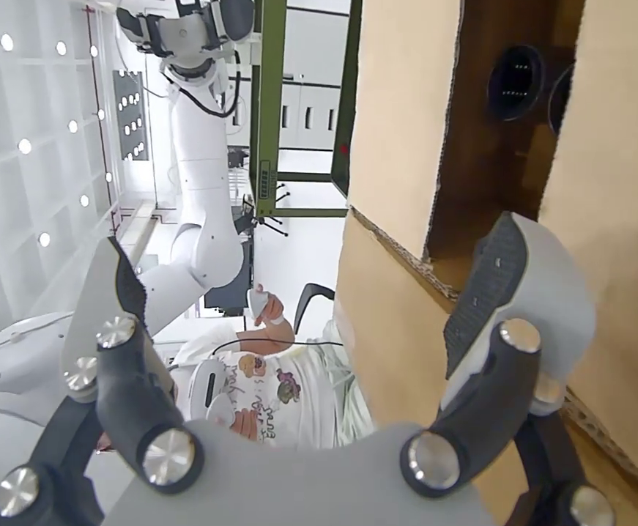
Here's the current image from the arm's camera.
[request] What's the distance to point (420, 133) from the camera position (m)? Round it. Reply in plain English.
[reply] It's roughly 0.19 m from the lens.
[request] Quick check: how far is point (419, 85) from point (420, 133) (m)? Round it. Reply in plain English.
[reply] That's roughly 0.03 m.
[request] How far from the camera would you say point (10, 391) is (m)? Round it. Reply in plain English.
[reply] About 0.37 m from the camera.
[request] What's the front-to-back distance from point (419, 85) to point (88, 209), relative to the camera (m)? Round it. Reply in plain English.
[reply] I'd say 6.24 m.
[request] Looking at this photo, would you say point (404, 254) is nearer to the camera than point (59, 1)?
[reply] yes
